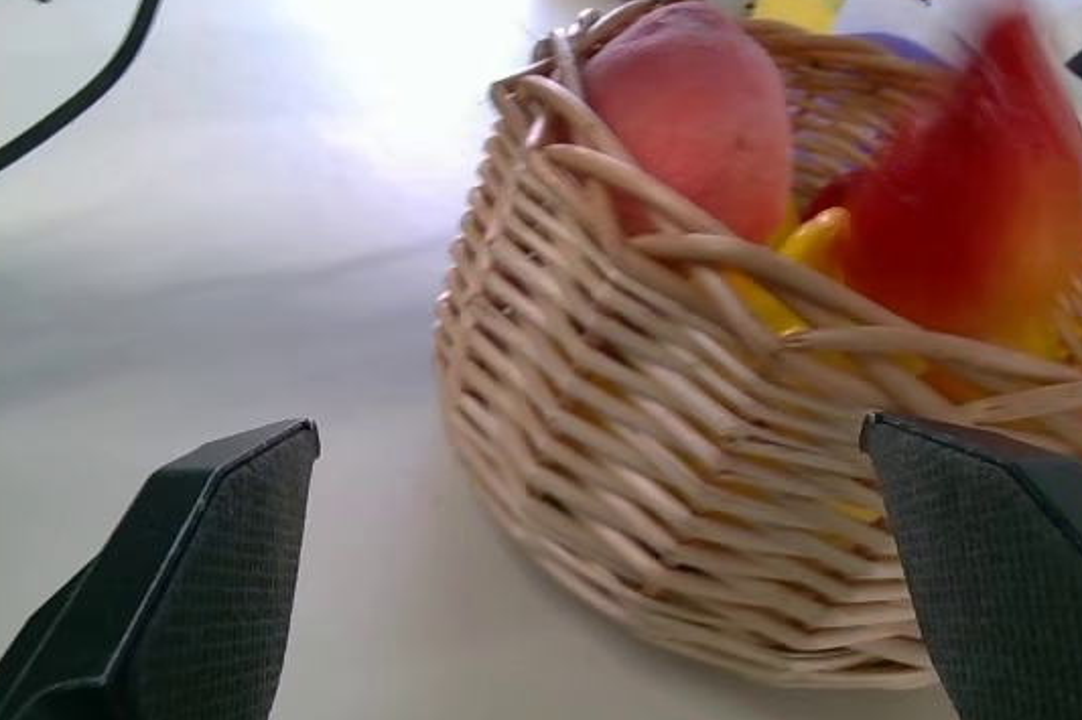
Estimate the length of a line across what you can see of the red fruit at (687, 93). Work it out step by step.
True span ≈ 6.2 cm
Opposite edges: (625, 31), (789, 195)
Span in pixels = √((789 − 625)² + (195 − 31)²) = 232 px
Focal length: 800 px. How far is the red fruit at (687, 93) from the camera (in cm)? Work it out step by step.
Distance = focal length × true span ÷ span in pixels = 800 × 6.2 ÷ 232 = 21.4 cm
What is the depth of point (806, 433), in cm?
14.5
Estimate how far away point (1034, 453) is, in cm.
7.9
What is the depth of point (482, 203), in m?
0.21
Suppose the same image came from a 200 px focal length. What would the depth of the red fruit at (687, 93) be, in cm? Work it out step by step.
Distance = focal length × true span ÷ span in pixels = 200 × 6.2 ÷ 232 = 5.3 cm
